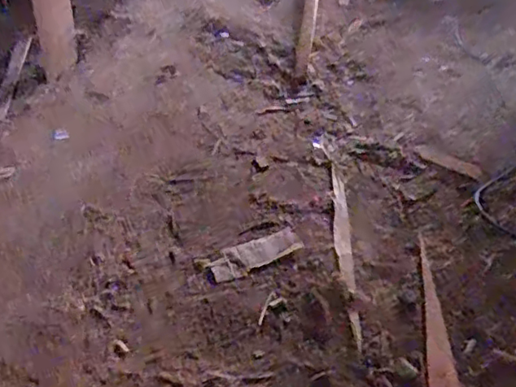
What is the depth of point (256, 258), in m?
0.878
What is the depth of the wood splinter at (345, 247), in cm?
89.9
